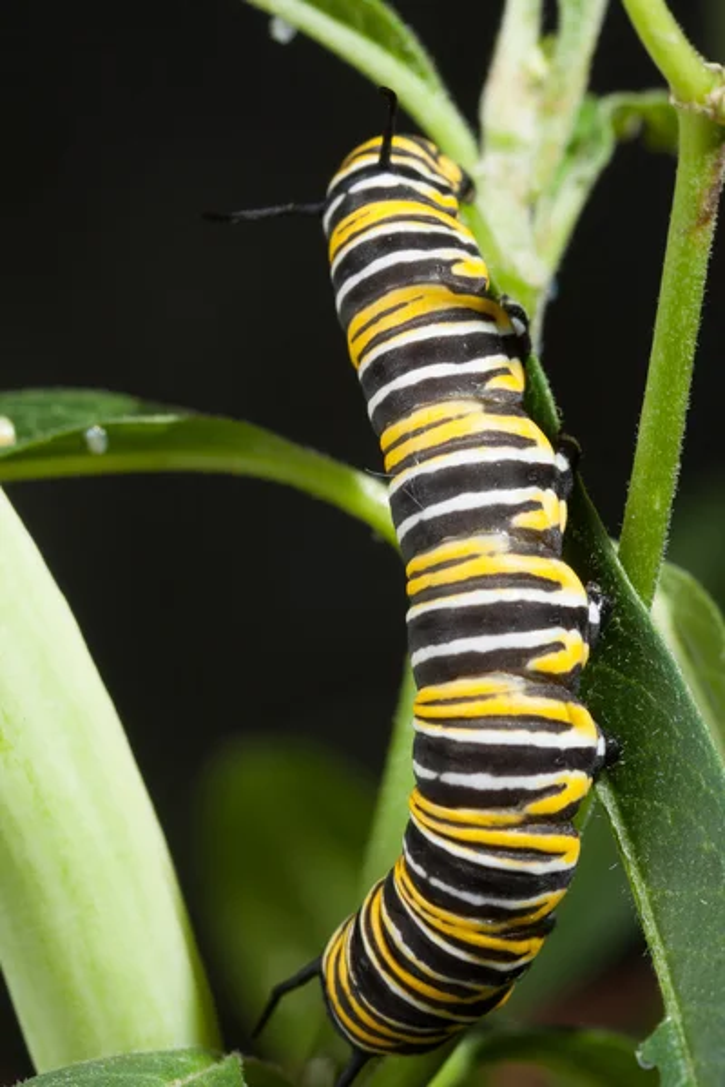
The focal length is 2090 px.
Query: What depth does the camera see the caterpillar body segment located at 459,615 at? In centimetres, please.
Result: 9.4
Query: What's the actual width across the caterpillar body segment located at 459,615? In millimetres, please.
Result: 9
